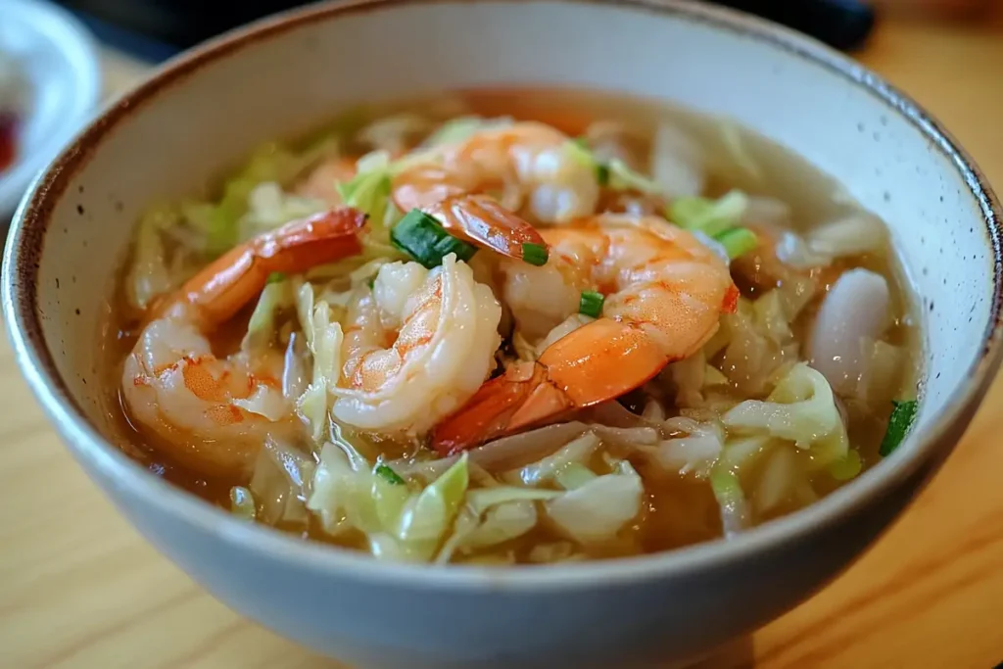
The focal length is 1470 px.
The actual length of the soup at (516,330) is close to 0.13 m.
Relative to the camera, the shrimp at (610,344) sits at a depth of 0.22 m.
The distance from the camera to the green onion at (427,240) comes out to 0.24 m.
